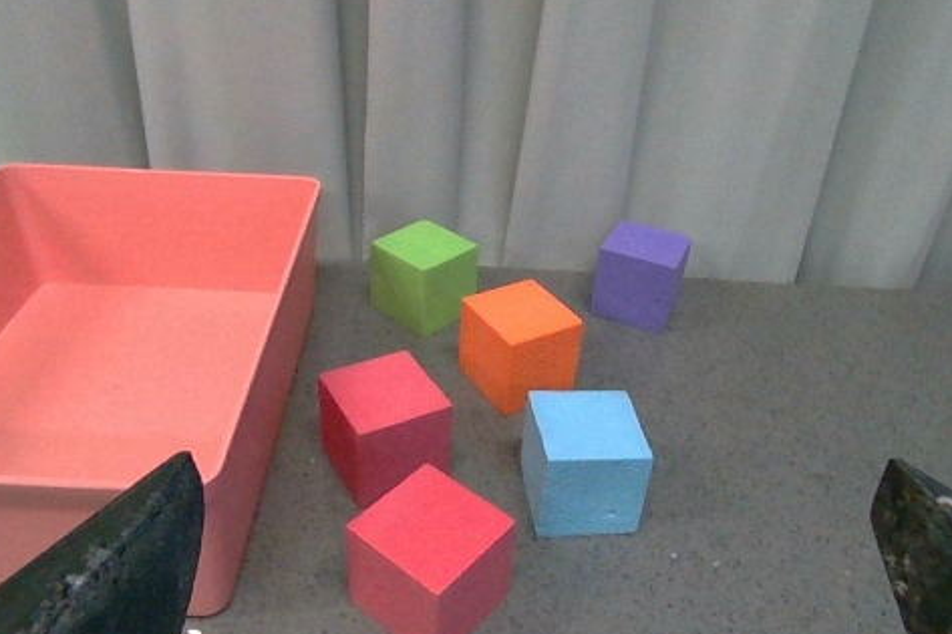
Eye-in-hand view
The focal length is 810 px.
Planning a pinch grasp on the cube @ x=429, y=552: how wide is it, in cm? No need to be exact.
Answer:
about 8 cm
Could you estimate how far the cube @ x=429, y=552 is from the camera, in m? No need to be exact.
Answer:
about 0.37 m
